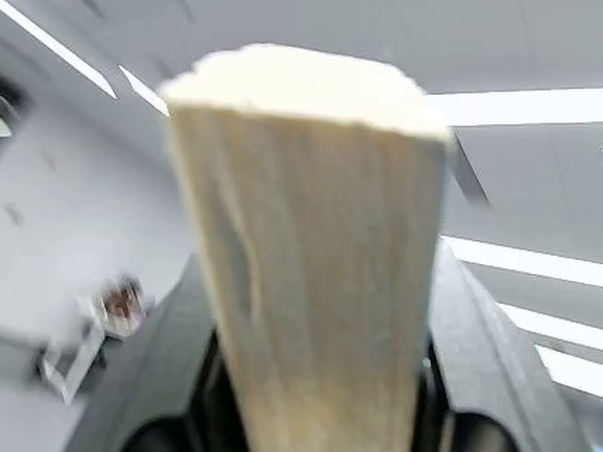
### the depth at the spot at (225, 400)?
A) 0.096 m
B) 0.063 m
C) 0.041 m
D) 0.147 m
B) 0.063 m

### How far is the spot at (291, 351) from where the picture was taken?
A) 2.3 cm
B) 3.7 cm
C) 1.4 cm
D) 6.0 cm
D) 6.0 cm

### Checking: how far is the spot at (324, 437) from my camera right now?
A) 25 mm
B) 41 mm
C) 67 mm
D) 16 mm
C) 67 mm

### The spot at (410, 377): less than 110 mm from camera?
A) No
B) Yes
B) Yes

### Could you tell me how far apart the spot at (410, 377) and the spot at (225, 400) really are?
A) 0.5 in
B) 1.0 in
B) 1.0 in

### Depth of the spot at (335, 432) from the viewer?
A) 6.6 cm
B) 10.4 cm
A) 6.6 cm

